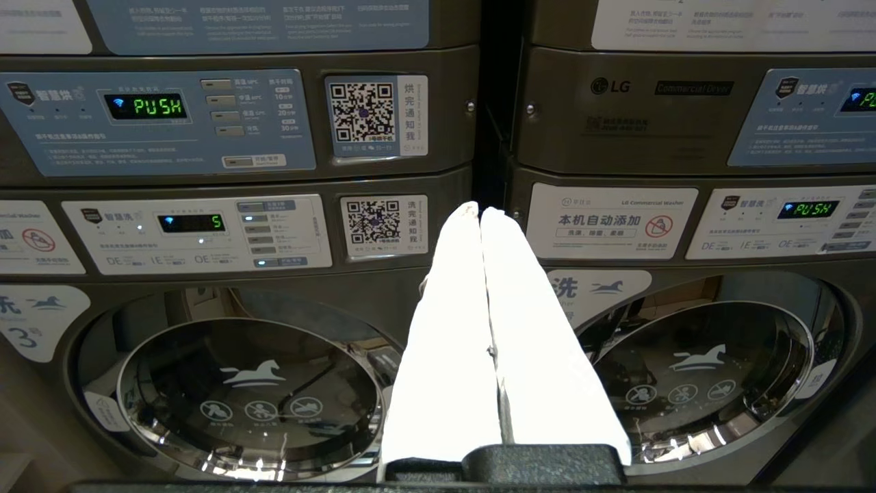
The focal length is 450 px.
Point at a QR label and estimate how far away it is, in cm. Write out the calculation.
Position in the image: (384, 220)
Edges: (345, 228), (427, 223)
Span in the image = sqrt((427 - 345)^2 + (228 - 223)^2) = 82 px
Physical span ≈ 9.9 cm
Depth = focal length * physical span / span in the image = 450 * 9.9 / 82 = 54.3 cm
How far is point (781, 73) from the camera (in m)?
0.45
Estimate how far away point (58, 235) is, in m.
0.52
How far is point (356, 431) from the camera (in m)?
0.83
